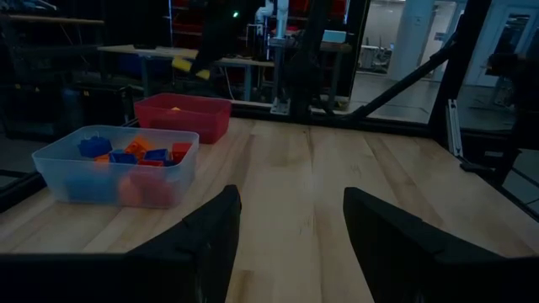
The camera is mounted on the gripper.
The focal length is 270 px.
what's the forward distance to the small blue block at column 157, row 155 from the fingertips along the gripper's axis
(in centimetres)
28.2
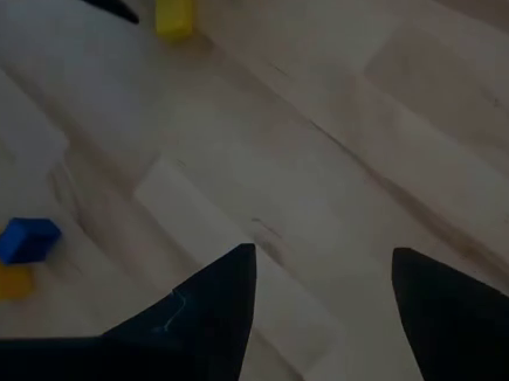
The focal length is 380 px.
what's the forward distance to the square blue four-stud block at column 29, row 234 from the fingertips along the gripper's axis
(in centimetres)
16.6
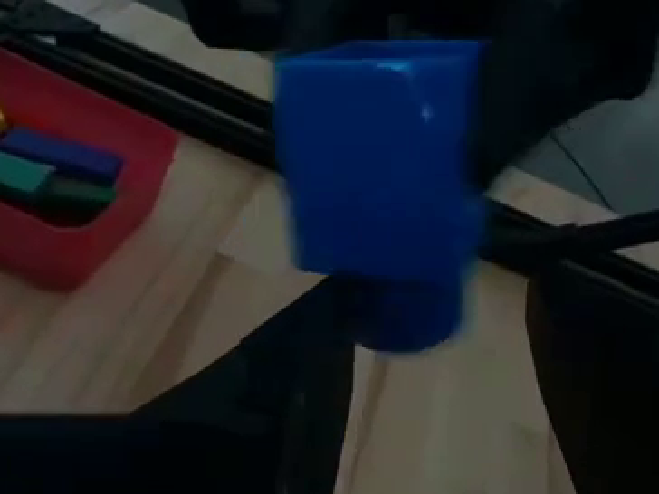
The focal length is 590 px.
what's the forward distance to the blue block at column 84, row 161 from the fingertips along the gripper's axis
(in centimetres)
30.1
